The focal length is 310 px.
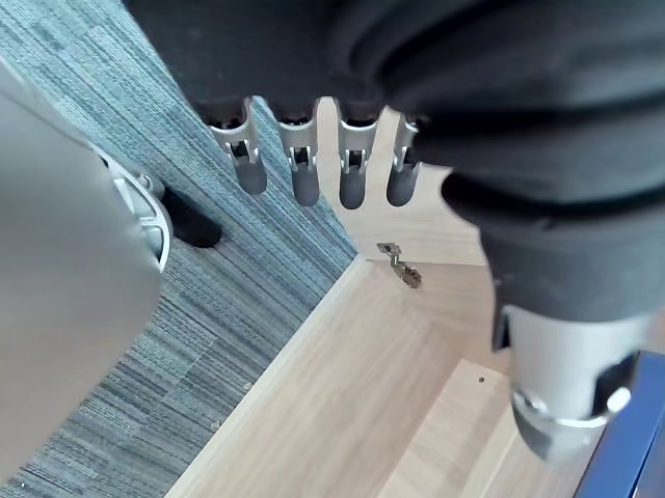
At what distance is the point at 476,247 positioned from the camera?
1.290 ft

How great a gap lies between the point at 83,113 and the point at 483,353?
2.697 ft

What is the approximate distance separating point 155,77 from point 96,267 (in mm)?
505

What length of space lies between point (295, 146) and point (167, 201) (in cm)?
46.3

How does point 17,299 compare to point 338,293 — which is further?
point 338,293

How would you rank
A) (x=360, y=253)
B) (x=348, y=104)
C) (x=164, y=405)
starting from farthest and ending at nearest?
(x=360, y=253)
(x=164, y=405)
(x=348, y=104)

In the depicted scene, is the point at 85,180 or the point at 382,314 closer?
the point at 85,180

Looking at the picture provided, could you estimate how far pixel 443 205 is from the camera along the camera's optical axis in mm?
389

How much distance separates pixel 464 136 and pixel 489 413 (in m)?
0.72

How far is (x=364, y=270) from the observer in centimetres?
64.3

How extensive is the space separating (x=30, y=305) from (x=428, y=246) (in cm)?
42.5

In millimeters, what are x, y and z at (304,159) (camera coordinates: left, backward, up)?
(17, -148, 46)

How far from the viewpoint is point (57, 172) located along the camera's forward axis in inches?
6.13

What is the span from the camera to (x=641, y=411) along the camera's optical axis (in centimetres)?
31.4

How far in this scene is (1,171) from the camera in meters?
0.13

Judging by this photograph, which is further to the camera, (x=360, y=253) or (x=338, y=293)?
(x=360, y=253)

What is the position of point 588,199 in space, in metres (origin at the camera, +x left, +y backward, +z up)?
(-0.033, -0.042, 0.008)

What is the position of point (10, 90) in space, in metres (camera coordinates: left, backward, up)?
(0.159, -0.148, 0.081)

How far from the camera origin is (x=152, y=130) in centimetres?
52.5

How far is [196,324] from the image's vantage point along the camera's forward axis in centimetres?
56.7

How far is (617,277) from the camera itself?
1.80 inches

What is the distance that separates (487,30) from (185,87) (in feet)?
0.21

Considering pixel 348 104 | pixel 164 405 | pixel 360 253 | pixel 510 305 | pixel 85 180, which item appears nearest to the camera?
pixel 510 305
